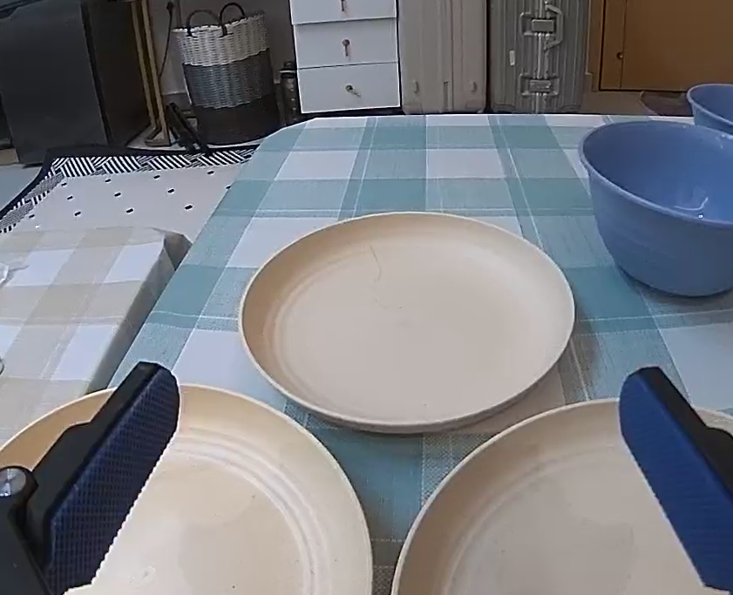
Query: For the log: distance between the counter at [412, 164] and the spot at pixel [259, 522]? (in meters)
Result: I get 0.471 m.
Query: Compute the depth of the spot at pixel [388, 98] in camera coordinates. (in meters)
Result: Somewhere near 2.035 m.
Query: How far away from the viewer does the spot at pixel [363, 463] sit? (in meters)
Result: Maybe 0.303 m.
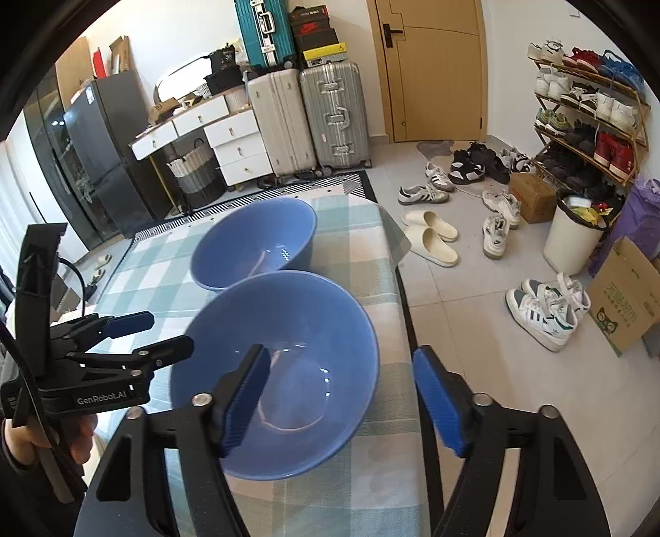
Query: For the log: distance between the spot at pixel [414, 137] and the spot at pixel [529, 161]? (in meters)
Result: I get 1.244 m.
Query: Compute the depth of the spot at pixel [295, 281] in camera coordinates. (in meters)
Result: Somewhere near 0.240 m.
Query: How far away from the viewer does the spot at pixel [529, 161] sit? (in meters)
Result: Maybe 1.305 m.
